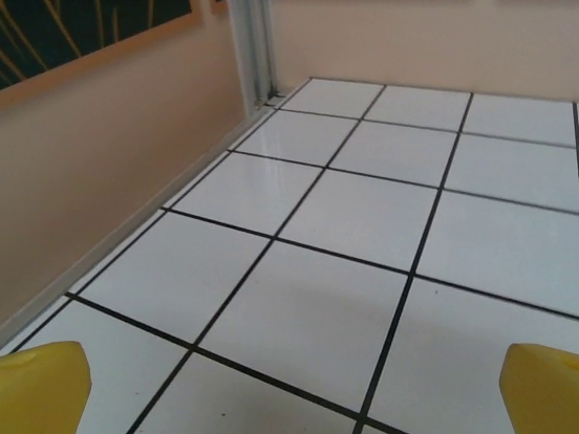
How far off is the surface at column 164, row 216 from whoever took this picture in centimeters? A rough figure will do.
Seen from the camera, the surface at column 164, row 216 lies at a depth of 34 cm.
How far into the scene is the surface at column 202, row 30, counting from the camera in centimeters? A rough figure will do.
The distance between the camera and the surface at column 202, row 30 comes out to 46 cm.
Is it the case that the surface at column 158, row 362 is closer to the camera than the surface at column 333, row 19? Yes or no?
Yes
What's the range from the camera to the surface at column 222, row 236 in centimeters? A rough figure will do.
The surface at column 222, row 236 sits 31 cm from the camera.
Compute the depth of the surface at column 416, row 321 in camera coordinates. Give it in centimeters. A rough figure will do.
The surface at column 416, row 321 is at a depth of 24 cm.
